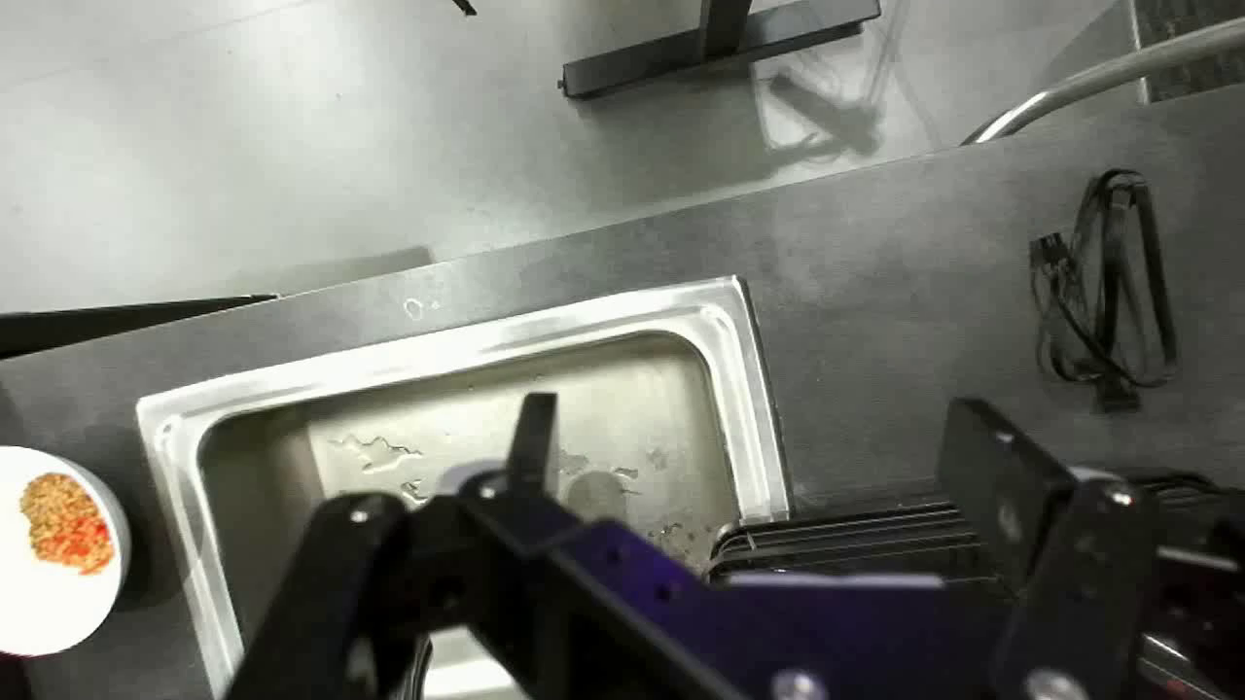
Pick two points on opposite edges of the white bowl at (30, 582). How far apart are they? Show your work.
Real size: about 17.9 cm
Edges: (65, 459), (65, 649)
Apparent size = 649 - 459 = 190 px
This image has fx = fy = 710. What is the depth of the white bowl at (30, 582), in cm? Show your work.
Distance = focal length * real size / apparent size = 710 * 17.9 / 190 = 66.9 cm
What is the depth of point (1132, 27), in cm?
132.0
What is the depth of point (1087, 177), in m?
0.551
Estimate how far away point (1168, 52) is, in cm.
61.5
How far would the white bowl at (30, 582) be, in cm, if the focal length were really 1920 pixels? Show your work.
Distance = focal length * real size / apparent size = 1920 * 17.9 / 190 = 180.9 cm
